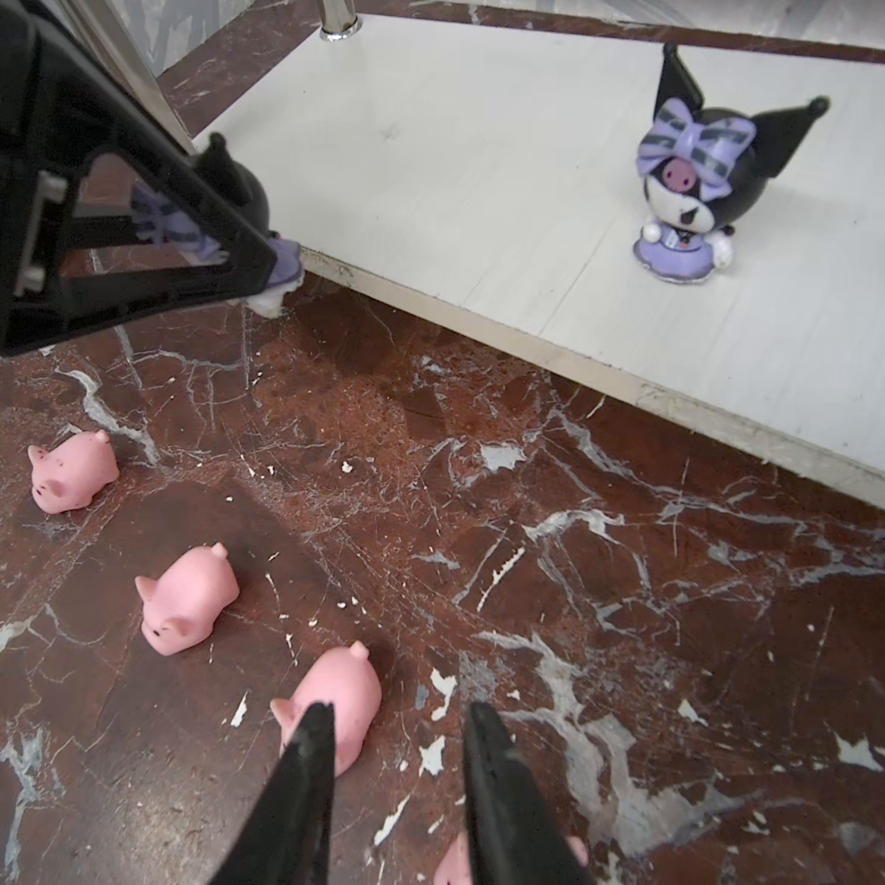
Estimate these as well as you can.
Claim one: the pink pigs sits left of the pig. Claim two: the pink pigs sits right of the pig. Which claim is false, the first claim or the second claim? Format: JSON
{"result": "the second claim"}
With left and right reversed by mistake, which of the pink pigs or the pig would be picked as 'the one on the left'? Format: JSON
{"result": "the pig"}
